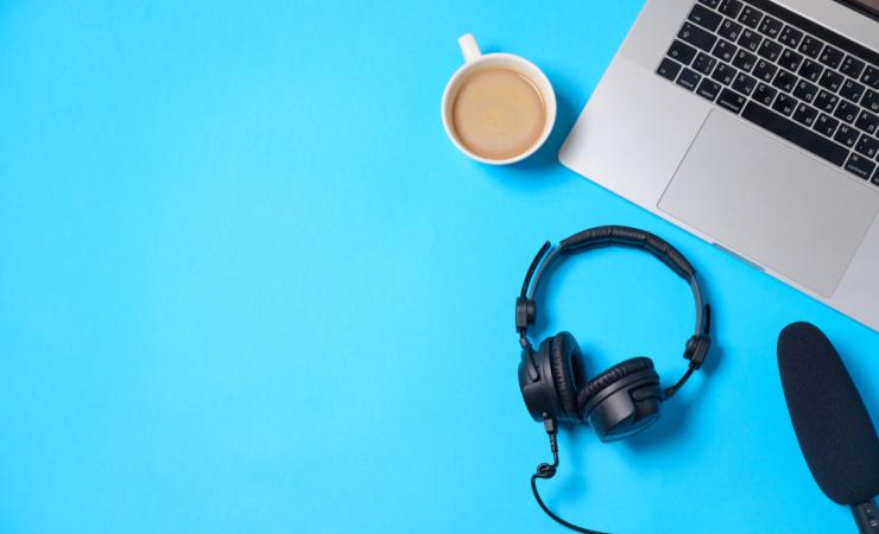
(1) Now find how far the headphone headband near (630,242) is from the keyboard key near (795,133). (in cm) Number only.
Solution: 16.0
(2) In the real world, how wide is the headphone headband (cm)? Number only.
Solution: 14.6
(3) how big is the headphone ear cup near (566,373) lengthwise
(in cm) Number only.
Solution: 6.7
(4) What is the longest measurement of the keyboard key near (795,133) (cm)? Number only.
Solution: 9.1
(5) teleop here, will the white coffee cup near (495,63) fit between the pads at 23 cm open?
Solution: Yes
